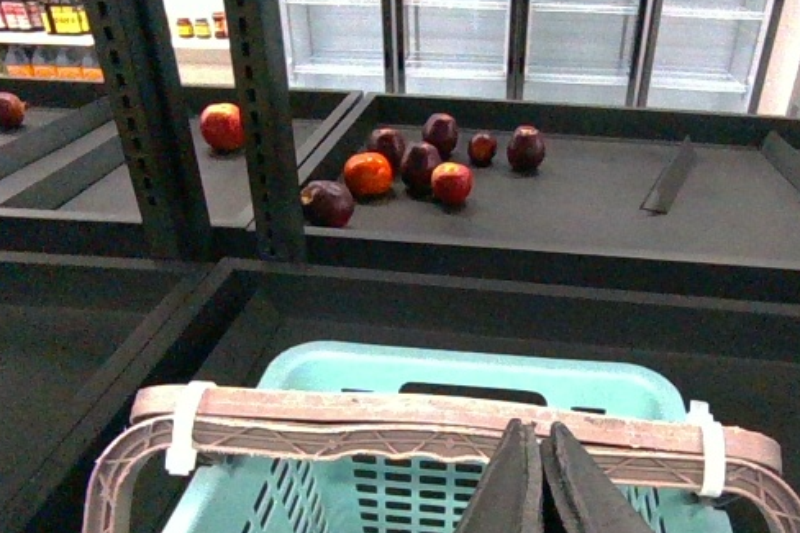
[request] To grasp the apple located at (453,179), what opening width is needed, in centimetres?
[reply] Close to 7.2 centimetres.
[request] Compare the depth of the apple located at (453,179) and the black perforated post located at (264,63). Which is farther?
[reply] The apple is deeper.
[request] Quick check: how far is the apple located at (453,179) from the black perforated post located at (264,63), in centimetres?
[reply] Approximately 49.8 centimetres.
